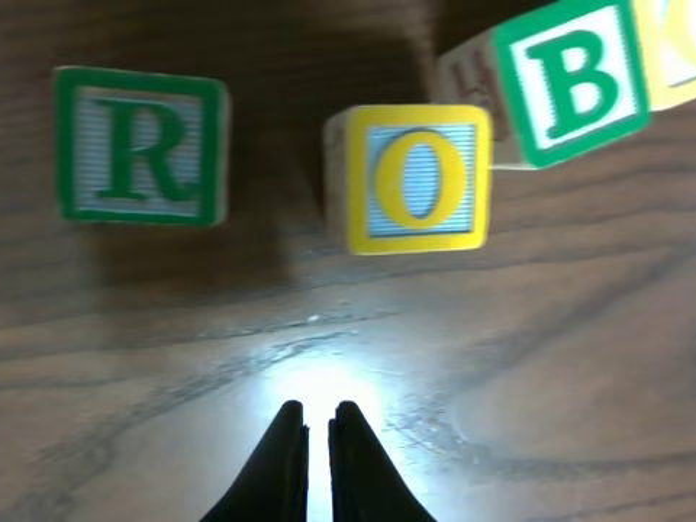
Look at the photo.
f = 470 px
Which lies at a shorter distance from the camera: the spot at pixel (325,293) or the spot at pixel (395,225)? The spot at pixel (395,225).
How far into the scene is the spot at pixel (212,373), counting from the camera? 128 millimetres.
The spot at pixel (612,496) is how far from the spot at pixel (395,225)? 135 millimetres.
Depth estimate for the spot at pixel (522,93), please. 98 millimetres.
